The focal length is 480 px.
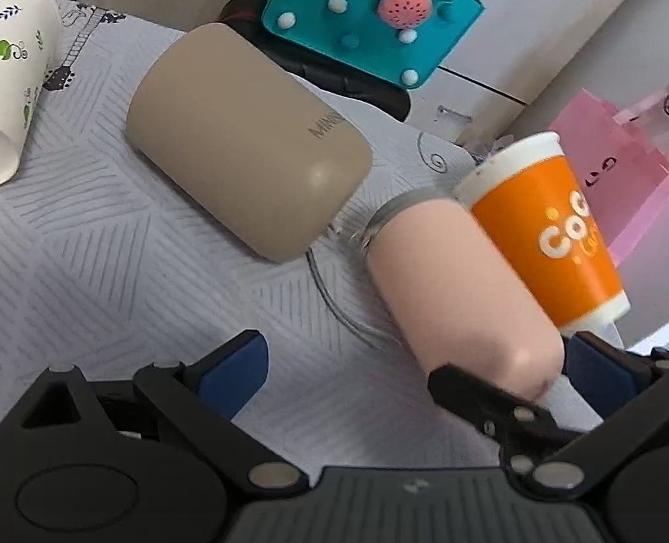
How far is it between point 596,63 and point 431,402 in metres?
1.021

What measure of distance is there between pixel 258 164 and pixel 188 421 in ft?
0.441

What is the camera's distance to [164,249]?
0.213 m

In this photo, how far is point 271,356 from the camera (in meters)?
0.211

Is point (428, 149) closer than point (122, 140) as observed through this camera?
No

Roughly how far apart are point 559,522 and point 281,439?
0.153 m

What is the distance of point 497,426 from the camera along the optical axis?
0.141 meters

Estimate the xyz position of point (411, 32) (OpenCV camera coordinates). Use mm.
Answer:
(106, -352, 645)

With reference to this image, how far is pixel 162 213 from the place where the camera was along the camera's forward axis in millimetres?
222

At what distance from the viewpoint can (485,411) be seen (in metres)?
0.147

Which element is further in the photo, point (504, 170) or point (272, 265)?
point (504, 170)

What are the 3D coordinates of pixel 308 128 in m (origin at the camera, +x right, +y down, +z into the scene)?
(-0.012, -0.059, 0.196)

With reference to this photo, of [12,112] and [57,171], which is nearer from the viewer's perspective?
[12,112]

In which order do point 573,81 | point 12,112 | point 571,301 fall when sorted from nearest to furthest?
point 12,112
point 571,301
point 573,81

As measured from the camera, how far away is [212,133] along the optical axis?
0.193 metres

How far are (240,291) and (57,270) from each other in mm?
85

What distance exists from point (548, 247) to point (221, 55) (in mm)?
224

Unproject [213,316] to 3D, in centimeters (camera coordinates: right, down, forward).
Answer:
(-5.3, 2.0, 20.8)

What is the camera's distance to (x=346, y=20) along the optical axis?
632 millimetres

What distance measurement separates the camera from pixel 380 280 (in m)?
0.227

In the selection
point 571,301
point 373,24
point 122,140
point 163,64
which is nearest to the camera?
point 163,64

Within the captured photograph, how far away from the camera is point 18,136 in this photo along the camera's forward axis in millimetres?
165

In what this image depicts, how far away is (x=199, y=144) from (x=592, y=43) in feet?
3.586
